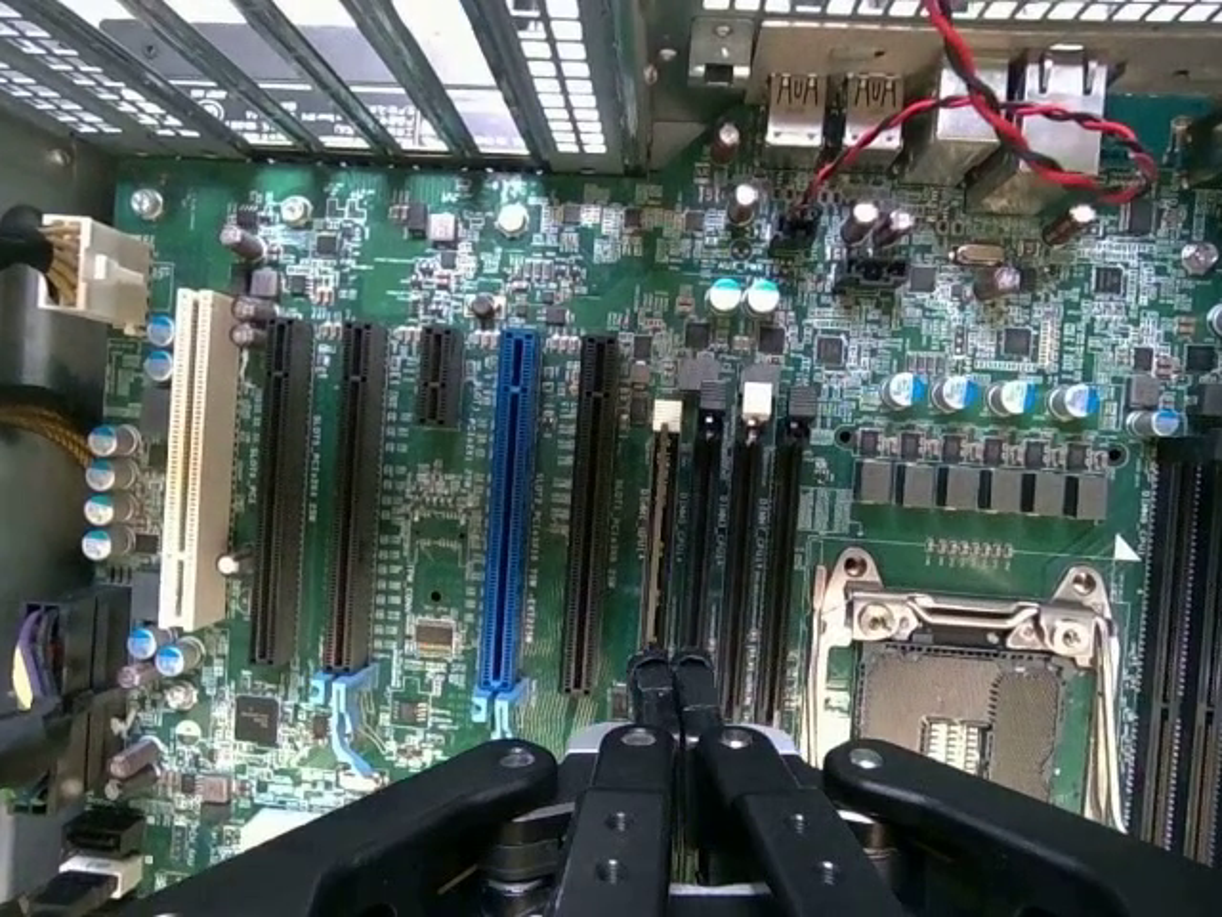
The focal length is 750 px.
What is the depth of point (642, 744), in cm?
11.0
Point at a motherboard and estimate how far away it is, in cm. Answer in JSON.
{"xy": [489, 434], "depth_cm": 19.8}
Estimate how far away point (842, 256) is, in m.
0.188
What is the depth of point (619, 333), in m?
0.195
